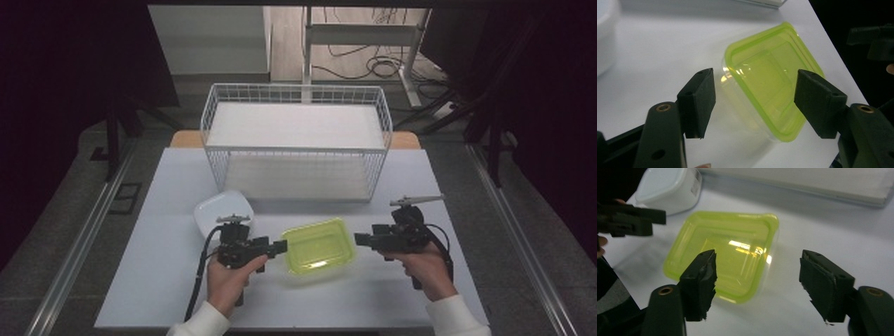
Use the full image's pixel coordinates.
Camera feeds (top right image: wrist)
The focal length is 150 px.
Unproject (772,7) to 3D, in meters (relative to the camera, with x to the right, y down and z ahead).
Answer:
(0.058, -0.163, 0.325)

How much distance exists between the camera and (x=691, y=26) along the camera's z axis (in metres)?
0.19

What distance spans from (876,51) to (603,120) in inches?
10.97

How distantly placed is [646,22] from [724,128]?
0.14 metres

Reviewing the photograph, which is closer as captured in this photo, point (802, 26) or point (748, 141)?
point (748, 141)

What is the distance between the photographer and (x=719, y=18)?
222 millimetres

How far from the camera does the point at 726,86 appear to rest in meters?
0.18

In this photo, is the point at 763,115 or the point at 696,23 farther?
the point at 696,23

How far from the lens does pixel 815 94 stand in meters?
0.09

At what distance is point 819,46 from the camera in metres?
0.40

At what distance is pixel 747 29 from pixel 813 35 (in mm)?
235

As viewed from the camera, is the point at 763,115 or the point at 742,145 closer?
the point at 763,115

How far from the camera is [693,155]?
0.451ft

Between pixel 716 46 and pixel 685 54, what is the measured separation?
4.5 cm

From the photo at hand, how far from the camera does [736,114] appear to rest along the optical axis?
7.05 inches

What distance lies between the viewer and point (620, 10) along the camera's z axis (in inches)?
5.77

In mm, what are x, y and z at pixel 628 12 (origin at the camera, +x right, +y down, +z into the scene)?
(-118, -72, 151)

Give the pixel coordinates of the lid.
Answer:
[769, 80]
